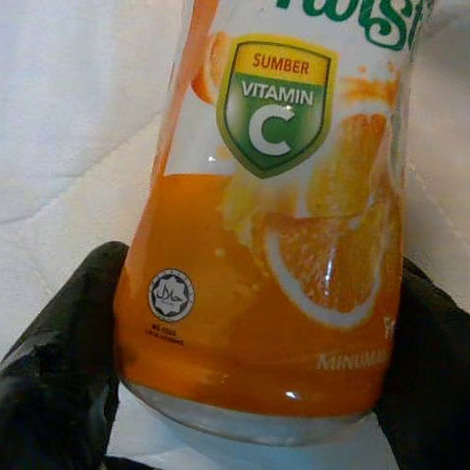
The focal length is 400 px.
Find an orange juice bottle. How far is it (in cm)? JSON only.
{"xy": [257, 301], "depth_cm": 6.1}
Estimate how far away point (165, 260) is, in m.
0.065
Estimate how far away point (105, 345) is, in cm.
6.8
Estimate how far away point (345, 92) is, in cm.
6.3
